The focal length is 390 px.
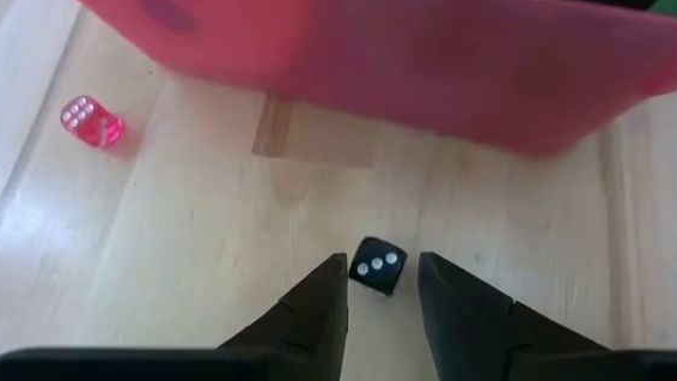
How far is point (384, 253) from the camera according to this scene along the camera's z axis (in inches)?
4.38

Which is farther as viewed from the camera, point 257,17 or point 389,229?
point 389,229

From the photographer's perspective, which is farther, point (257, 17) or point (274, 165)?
point (274, 165)

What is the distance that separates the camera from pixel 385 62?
100mm

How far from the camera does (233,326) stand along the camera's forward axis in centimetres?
11.9

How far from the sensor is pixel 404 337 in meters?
0.111

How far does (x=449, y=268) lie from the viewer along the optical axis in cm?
9.2

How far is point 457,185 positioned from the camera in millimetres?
124

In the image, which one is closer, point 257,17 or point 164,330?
point 257,17

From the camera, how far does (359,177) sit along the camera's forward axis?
0.424 ft

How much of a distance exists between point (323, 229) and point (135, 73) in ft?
0.332

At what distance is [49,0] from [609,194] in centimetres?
23.7

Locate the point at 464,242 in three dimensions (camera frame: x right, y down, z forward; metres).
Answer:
(0.039, 0.016, 0.118)

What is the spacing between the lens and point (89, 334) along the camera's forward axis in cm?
12.4

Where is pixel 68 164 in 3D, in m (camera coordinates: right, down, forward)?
(-0.101, -0.010, 0.147)

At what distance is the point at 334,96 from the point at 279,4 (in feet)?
0.141

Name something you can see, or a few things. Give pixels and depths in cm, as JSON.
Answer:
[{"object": "tiny translucent pink die", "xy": [92, 121], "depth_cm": 14.0}, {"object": "tiny black die", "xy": [378, 267], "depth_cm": 11.0}]

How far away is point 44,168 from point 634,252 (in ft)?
0.666
